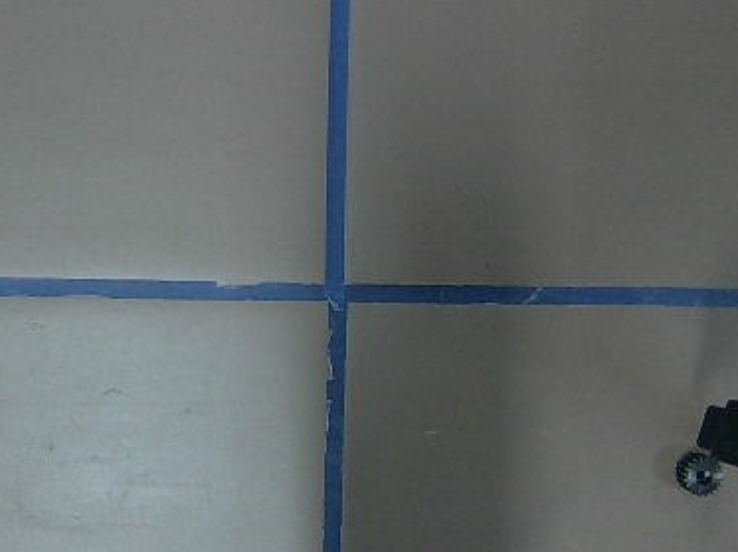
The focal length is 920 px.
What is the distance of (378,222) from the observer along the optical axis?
48.4 cm

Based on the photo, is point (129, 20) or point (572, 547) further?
point (572, 547)

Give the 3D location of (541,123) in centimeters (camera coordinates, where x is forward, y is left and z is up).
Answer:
(48.8, -8.8, 7.9)

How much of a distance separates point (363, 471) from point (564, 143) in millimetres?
203

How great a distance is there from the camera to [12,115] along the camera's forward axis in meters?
0.463

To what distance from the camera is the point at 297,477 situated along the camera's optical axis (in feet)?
1.597

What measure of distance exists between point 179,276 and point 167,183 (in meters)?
0.049

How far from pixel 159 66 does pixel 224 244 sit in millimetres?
97

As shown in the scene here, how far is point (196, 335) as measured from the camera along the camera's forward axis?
0.478m

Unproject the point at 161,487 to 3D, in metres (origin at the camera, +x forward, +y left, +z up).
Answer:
(0.480, 0.112, -0.114)

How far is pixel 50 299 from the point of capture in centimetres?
47.0

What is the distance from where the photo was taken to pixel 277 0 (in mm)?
473

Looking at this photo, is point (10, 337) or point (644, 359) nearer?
point (10, 337)

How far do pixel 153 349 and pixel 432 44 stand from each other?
0.705 feet

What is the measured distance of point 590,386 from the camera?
0.498 m

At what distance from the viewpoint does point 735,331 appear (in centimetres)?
50.4

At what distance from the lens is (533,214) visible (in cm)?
49.1

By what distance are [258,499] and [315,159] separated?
18.4 cm

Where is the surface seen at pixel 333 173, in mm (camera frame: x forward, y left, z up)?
(480, 19, 54)

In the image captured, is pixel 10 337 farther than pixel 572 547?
No

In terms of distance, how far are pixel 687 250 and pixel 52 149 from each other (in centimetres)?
33.6
